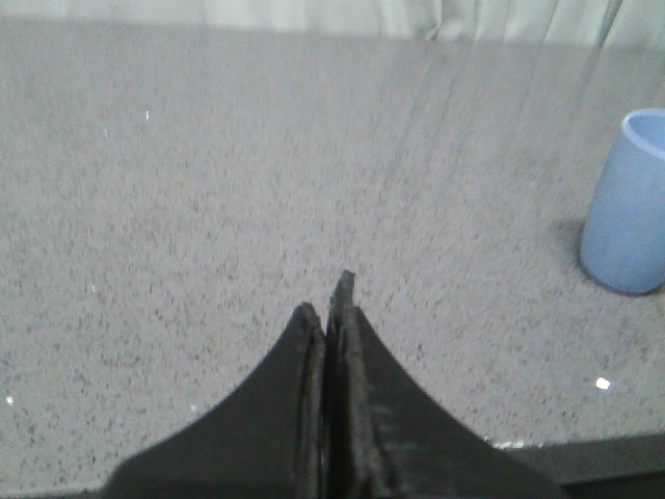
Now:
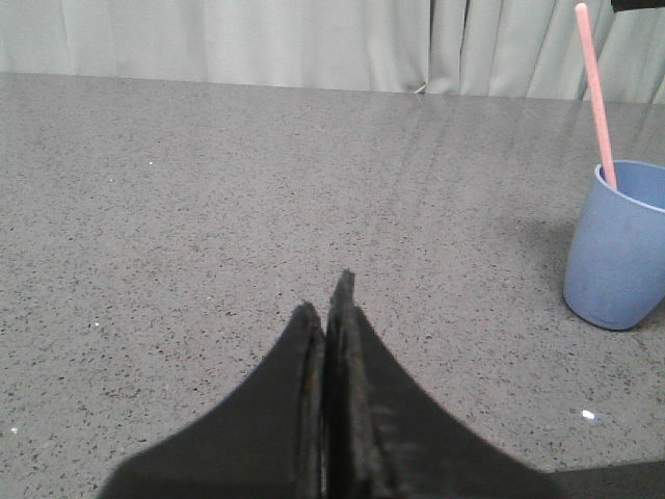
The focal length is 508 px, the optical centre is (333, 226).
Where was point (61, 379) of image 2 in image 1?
[58, 347]
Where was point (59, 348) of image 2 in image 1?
[55, 314]
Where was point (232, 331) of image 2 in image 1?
[234, 295]
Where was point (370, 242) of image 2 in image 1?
[378, 201]
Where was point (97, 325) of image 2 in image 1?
[93, 290]
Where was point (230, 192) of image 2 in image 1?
[230, 147]
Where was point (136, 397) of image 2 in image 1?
[135, 365]
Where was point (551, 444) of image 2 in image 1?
[564, 414]
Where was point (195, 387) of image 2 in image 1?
[196, 354]
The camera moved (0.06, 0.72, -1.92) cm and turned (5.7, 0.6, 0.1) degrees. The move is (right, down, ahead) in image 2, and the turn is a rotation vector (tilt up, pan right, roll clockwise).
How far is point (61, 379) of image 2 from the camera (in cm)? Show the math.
In image 1: (58, 347)
Lens distortion: small
Without the rotation = (58, 347) rotated by (-5.7, -0.6, -0.1) degrees = (43, 403)
Shift in y = 403 - 379 = 24 px
Pixels from centre = 403 - 226 = 177 px
Depth = (focal length * move down - pixels from centre * move ahead) / shift = (508 * 0.72 - 177 * (-1.92)) / 24 = (365.76 - (-339.84)) / 24 = 705.6 / 24 = 29.4 cm
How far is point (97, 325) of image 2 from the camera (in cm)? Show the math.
In image 1: (93, 290)
Lens distortion: small
Without the rotation = (93, 290) rotated by (-5.7, -0.6, -0.1) degrees = (82, 343)
Shift in y = 343 - 325 = 18 px
Pixels from centre = 343 - 226 = 117 px
Depth = (focal length * move down - pixels from centre * move ahead) / shift = (508 * 0.72 - 117 * (-1.92)) / 18 = (365.76 - (-224.64)) / 18 = 590.4 / 18 = 32.8 cm
